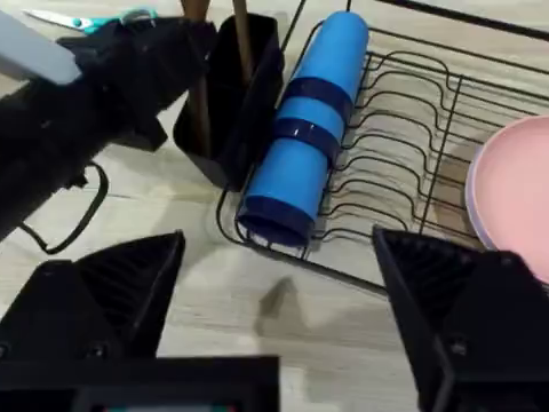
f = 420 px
Range to the black cup at (245, 92)?
[A] 25.3cm
[B] 40.1cm
=> B
Range to the spot at pixel (349, 145)?
[A] 49.2cm
[B] 21.8cm
[C] 14.5cm
[D] 32.8cm
=> A
Range to the spot at pixel (514, 151)?
[A] 13.9cm
[B] 24.8cm
[C] 78.6cm
[D] 44.2cm
=> D
